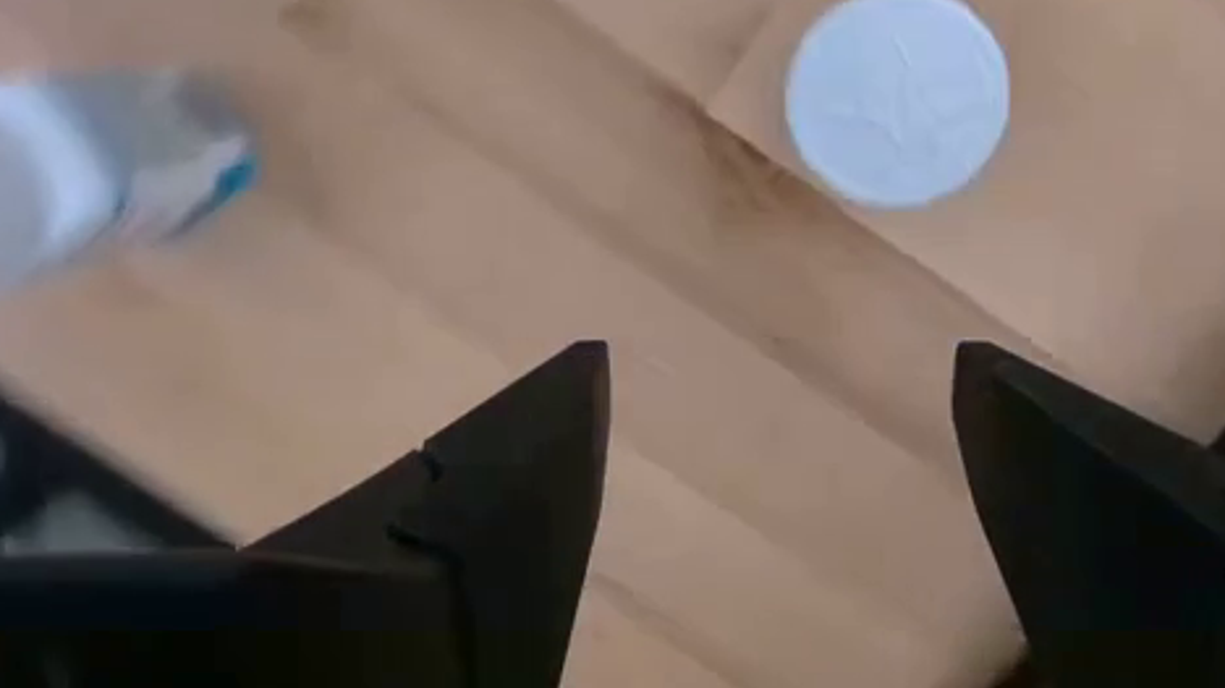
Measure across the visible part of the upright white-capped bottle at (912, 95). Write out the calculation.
Actual size: about 3.8 cm
Opposite edges: (783, 95), (1009, 95)
Size in pixels = 1009 - 783 = 226 px
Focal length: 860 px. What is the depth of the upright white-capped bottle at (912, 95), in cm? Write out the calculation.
Depth = focal length * actual size / size in pixels = 860 * 3.8 / 226 = 14.5 cm
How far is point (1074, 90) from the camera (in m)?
0.21
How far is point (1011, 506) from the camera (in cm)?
9.0
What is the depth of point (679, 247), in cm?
23.1
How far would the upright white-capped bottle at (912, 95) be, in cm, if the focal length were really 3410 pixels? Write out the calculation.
Depth = focal length * actual size / size in pixels = 3410 * 3.8 / 226 = 57.3 cm
